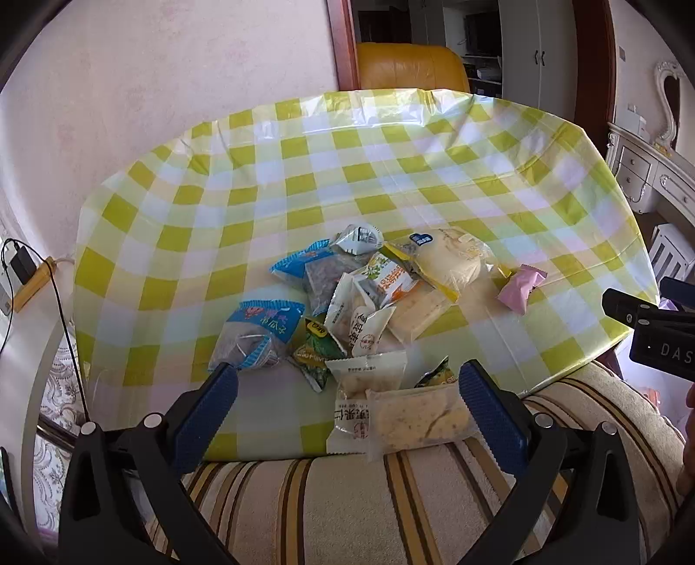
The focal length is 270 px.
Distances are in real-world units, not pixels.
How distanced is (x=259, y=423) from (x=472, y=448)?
167mm

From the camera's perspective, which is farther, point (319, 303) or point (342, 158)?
point (342, 158)

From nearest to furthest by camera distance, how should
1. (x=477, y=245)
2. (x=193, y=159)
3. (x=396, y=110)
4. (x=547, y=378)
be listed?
1. (x=547, y=378)
2. (x=477, y=245)
3. (x=193, y=159)
4. (x=396, y=110)

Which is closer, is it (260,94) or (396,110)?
(396,110)

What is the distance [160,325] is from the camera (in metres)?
0.28

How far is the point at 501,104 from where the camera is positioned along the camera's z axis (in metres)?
0.47

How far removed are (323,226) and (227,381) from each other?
0.32 meters

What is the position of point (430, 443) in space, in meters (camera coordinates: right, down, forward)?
(0.055, 0.103, 0.151)

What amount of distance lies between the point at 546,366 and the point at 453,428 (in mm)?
127

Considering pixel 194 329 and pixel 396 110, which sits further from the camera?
pixel 396 110

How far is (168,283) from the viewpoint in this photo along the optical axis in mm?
326

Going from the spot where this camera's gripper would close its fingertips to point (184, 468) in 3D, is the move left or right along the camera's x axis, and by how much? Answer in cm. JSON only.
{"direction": "left", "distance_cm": 4.7}

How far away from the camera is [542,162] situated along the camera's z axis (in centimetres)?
37.9

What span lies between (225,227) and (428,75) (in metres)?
1.39

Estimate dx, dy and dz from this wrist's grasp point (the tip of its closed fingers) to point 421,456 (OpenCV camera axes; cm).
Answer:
(4.9, 7.5, 1.6)

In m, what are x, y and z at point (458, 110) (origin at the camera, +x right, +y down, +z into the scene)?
(0.269, -0.439, 0.511)

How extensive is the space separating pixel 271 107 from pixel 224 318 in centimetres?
49.1

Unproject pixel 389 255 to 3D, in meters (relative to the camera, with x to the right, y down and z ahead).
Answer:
(0.043, -0.036, 0.276)

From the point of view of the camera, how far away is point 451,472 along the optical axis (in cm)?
12.8

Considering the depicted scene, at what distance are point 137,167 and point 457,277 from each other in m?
0.54

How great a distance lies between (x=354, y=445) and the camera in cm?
17.5

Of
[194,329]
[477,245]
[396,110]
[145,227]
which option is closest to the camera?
[477,245]

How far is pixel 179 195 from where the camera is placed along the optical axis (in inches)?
16.33

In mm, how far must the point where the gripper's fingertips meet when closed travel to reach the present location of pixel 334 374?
88

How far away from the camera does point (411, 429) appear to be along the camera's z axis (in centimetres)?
15.6

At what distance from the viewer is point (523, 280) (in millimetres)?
241

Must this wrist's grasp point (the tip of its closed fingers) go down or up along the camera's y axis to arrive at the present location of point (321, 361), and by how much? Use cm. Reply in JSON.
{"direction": "down", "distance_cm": 2.4}
